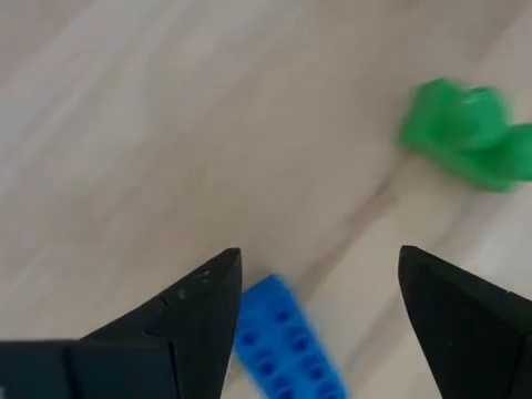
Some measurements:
Prompt: Spin the picture a full turn in its own plane. Which side of the blue block at pixel (277, 345) is the small green studded plastic brick at pixel (497, 153) on then, right or left?
Response: right

Prompt: Measuring distance in pixels from the image's bottom edge, which of the blue block at pixel (277, 345) or the small green studded plastic brick at pixel (497, 153) is farther?
Response: the small green studded plastic brick

Prompt: Suppose the lens faces north horizontally: is the small green studded plastic brick at pixel (497, 153) more to the west or east of the image centre?
Response: east

Prompt: A curtain is raised over the photo from its bottom edge. Which of the blue block at pixel (277, 345) or the small green studded plastic brick at pixel (497, 153) gets covered first?
Response: the blue block

